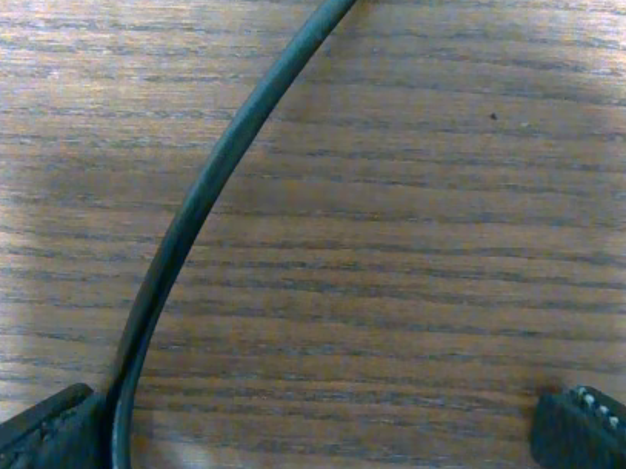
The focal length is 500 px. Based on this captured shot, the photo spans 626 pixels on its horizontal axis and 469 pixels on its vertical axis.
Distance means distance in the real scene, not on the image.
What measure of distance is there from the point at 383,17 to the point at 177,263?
0.063 m

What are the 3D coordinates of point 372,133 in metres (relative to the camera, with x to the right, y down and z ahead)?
(0.012, -0.020, 0.098)

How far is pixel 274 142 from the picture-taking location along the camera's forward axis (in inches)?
3.91

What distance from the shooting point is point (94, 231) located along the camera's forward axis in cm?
10.1

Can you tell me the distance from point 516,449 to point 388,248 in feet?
0.154

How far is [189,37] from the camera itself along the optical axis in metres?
0.101

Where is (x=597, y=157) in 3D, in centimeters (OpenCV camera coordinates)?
(5.6, -1.5, 9.6)

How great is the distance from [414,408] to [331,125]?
0.058 m

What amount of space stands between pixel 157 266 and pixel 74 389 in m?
0.027

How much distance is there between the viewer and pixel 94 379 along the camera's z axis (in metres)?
0.100

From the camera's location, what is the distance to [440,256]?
0.097m

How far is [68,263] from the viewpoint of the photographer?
0.331ft

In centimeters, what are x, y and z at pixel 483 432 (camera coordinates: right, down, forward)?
(3.4, 3.9, 9.6)

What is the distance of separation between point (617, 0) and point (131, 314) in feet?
0.376

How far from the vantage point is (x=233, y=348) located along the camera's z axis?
9.9 cm

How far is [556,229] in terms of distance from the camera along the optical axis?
0.316ft

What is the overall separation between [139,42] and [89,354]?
63mm

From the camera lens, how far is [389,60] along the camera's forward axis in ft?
0.323
